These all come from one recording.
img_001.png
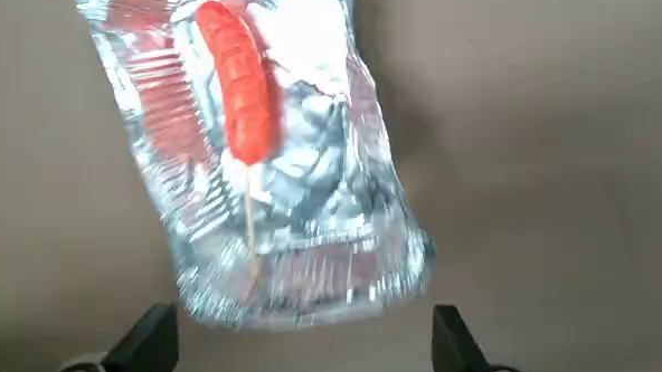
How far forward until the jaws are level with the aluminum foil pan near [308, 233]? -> 12.9 centimetres
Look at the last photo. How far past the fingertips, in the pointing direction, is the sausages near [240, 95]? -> 11.6 centimetres
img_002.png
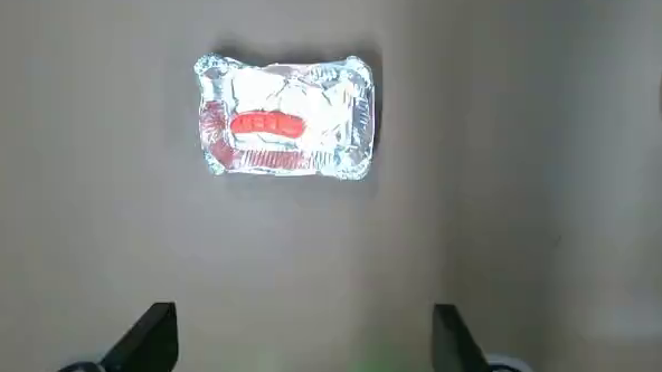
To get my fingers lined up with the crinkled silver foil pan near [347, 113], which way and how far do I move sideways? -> right 2.3 centimetres
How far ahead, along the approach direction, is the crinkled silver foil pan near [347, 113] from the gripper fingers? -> 44.0 centimetres
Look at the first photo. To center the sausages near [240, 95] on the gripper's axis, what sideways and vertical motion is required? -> left 4.8 centimetres, up 8.2 centimetres
